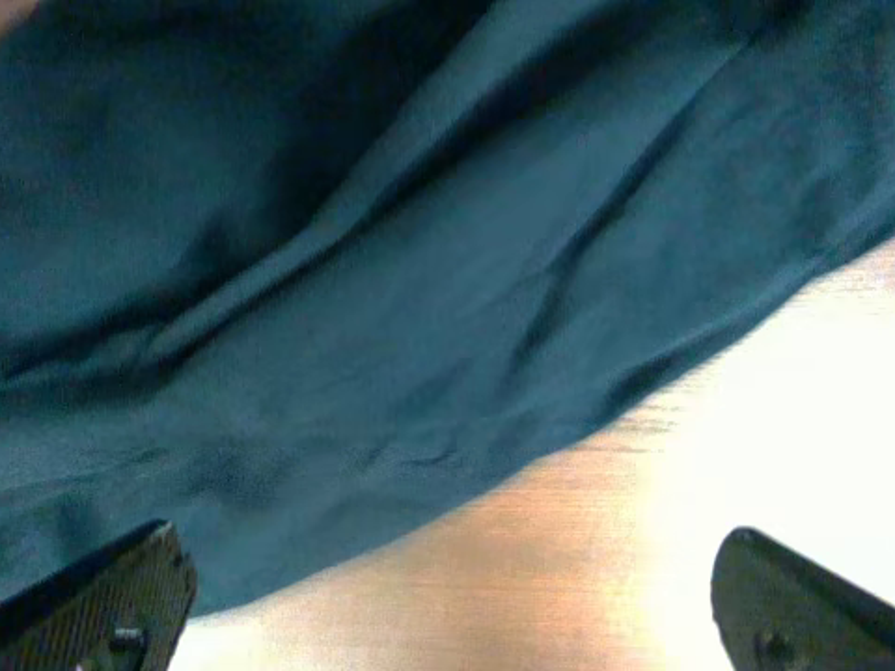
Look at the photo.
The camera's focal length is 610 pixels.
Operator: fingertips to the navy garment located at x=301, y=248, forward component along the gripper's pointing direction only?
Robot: 16.0 cm or so.
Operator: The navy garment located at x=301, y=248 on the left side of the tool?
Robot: Yes
